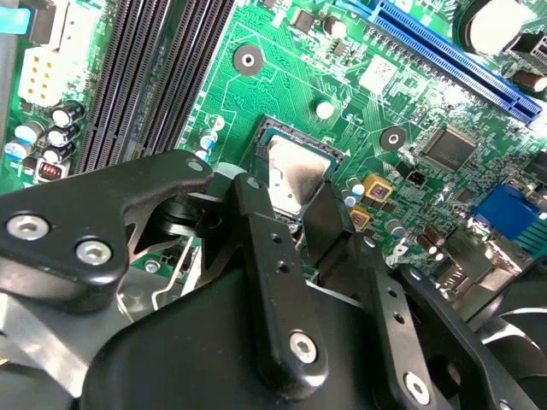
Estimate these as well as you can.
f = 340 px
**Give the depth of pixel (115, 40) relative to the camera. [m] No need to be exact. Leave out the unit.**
0.12

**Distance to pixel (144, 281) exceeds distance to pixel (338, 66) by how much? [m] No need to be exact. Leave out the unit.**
0.06

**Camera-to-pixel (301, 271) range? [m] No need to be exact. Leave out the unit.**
0.08

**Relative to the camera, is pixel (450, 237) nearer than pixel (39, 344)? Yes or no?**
no

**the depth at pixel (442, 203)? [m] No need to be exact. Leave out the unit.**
0.18

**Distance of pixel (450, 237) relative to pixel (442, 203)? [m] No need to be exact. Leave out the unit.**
0.02

